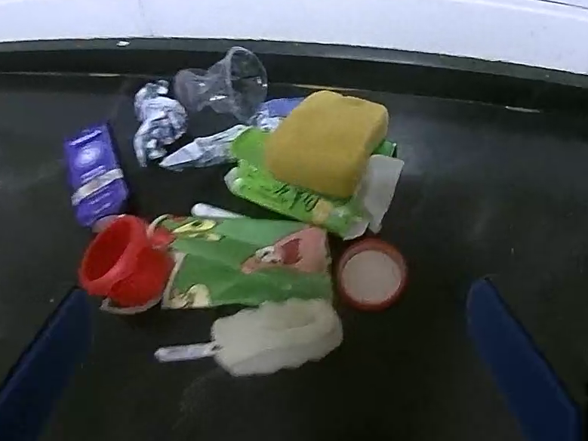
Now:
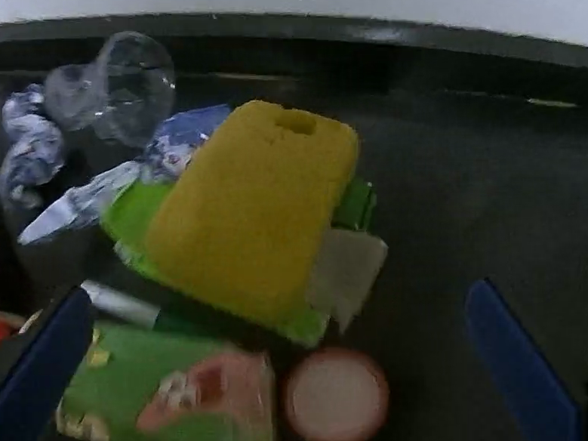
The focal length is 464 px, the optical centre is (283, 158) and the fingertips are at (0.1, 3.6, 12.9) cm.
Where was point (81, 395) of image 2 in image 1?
[193, 269]
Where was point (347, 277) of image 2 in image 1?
[379, 191]
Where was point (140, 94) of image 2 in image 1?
[240, 92]
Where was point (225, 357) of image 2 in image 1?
[302, 232]
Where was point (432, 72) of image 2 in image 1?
[438, 86]
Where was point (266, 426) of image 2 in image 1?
[327, 280]
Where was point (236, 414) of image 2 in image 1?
[308, 270]
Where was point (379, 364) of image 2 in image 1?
[401, 253]
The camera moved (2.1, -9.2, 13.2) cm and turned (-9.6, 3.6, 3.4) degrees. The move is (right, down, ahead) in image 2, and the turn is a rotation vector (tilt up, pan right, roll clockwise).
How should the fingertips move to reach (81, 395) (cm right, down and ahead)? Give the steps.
Match in image 1: (193, 269)
Lens distortion: too large to triangulate
Depth ≈ 20.2 cm
Right of the camera ≈ -10.5 cm
Down from the camera ≈ 12.3 cm
From the fingertips = (right, down, depth) - fingertips = (-10.5, 12.3, 20.2) - (0.1, 3.6, 12.9) = (-10.6, 8.7, 7.3) cm
Between the fingers? no
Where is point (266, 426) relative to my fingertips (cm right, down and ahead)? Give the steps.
Match in image 1: (327, 280)
Lens distortion: too large to triangulate
Depth ≈ 17.9 cm
Right of the camera ≈ -0.8 cm
Down from the camera ≈ 11.7 cm
From the fingertips = (right, down, depth) - fingertips = (-0.8, 11.7, 17.9) - (0.1, 3.6, 12.9) = (-0.9, 8.1, 5.0) cm
Between the fingers? no
